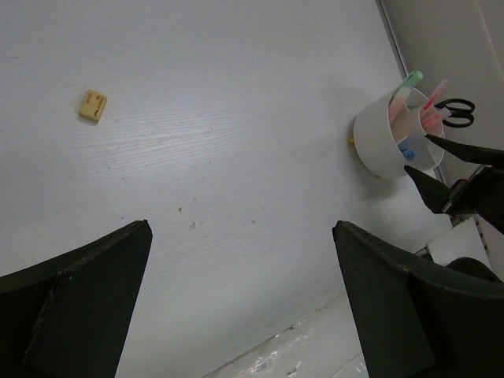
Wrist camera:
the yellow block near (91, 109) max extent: 35mm
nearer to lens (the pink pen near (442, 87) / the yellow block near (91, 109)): The yellow block
